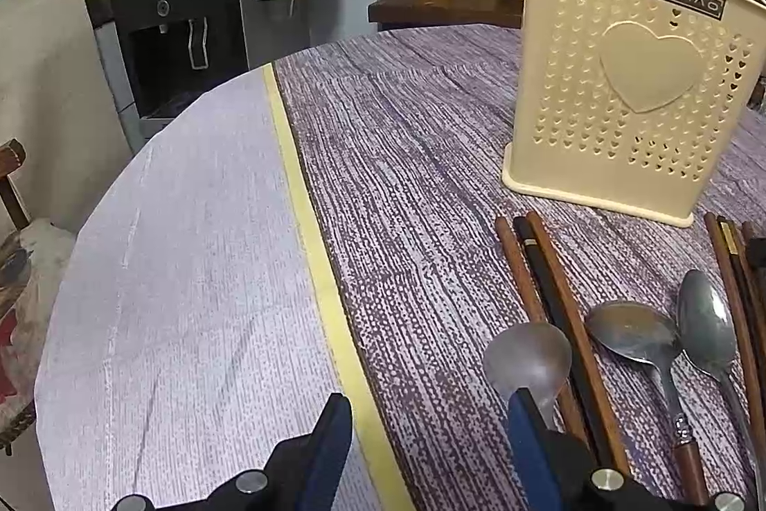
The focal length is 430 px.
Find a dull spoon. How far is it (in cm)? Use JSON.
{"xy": [526, 360], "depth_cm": 16.6}
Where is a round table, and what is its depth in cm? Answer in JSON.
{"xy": [401, 117], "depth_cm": 31.2}
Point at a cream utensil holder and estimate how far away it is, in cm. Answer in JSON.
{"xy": [636, 96], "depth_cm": 18.6}
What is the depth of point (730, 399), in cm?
15.6
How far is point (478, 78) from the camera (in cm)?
37.7
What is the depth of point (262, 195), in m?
0.243
